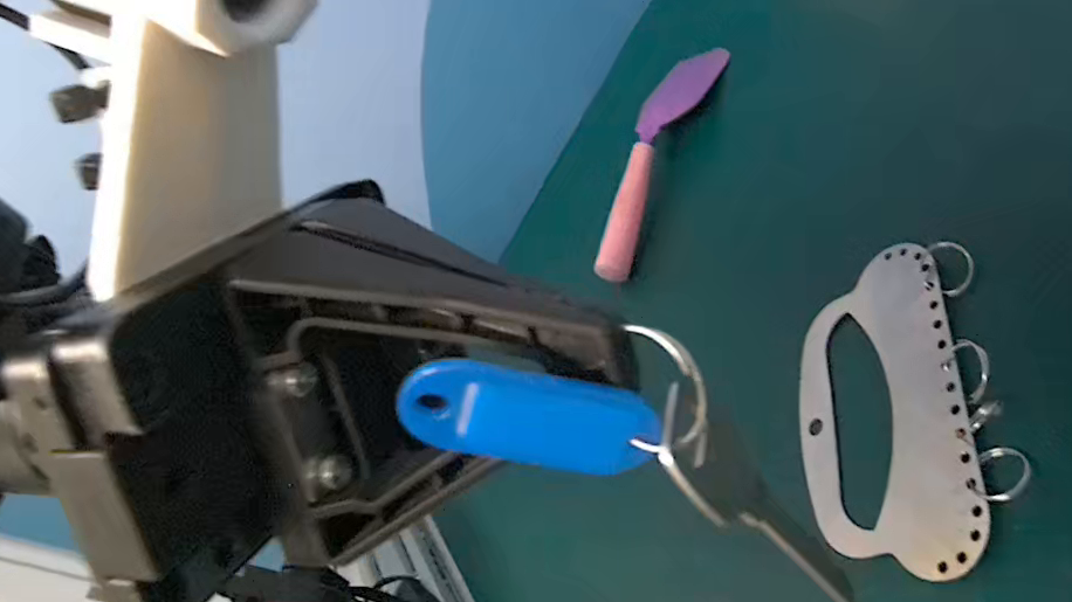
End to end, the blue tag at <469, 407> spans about 5 centimetres.
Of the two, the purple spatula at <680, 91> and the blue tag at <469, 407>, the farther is the purple spatula.
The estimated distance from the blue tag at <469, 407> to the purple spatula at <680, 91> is 52 centimetres.
